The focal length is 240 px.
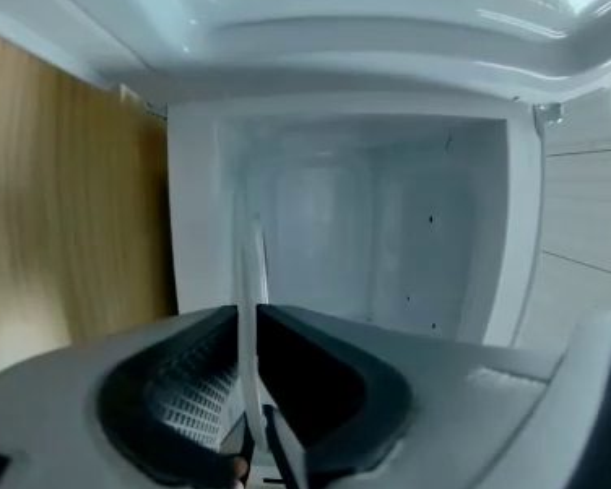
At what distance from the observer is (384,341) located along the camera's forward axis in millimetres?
86

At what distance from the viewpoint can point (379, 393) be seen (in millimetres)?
62

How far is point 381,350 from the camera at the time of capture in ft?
0.266

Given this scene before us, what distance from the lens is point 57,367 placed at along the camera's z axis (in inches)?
1.86

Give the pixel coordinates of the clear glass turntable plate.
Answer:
(247, 249)

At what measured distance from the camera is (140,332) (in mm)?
77
